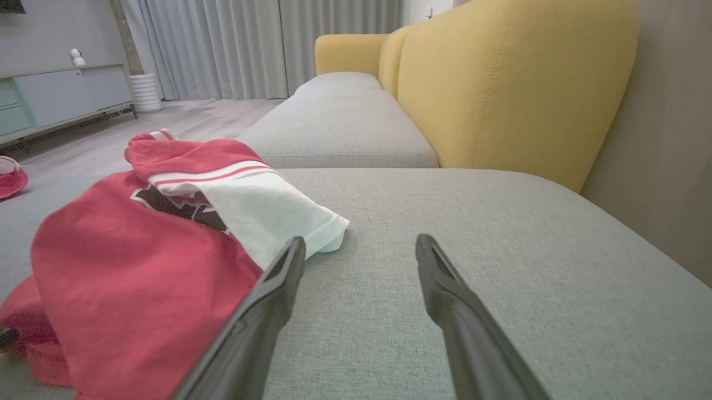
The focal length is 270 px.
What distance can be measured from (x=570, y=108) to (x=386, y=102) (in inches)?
27.55

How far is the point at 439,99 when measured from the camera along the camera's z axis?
0.748m

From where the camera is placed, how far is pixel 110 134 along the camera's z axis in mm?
2199

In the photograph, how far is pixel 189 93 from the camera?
11.729 ft

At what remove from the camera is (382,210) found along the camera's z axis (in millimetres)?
328

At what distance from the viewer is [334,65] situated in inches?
104.00

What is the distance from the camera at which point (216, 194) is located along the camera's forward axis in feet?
0.597

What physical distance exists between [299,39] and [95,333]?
12.764ft

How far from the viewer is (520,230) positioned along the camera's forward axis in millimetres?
303

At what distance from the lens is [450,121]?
2.151 feet

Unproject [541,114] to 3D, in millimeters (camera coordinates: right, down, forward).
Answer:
(365, -213, 533)

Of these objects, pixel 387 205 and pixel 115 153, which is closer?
pixel 387 205

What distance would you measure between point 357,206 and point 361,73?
2589mm

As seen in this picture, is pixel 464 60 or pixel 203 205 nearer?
pixel 203 205

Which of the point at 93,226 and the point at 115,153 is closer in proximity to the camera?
the point at 93,226

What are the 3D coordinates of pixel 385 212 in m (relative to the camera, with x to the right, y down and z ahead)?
(0.035, -0.012, 0.323)

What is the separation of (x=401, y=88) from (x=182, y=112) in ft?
8.639
